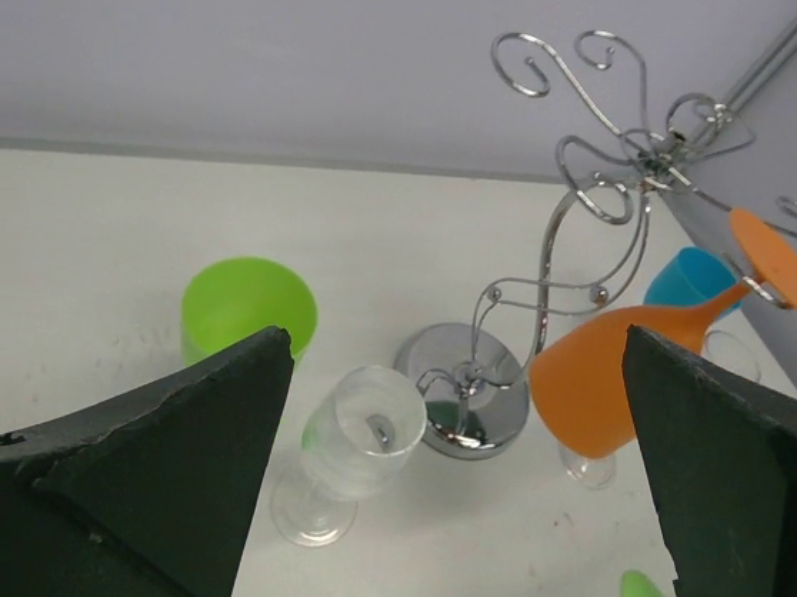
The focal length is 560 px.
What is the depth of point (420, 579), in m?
0.45
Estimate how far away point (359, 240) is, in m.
0.65
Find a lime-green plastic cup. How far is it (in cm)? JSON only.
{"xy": [239, 296], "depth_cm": 39.2}
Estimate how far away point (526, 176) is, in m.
0.91
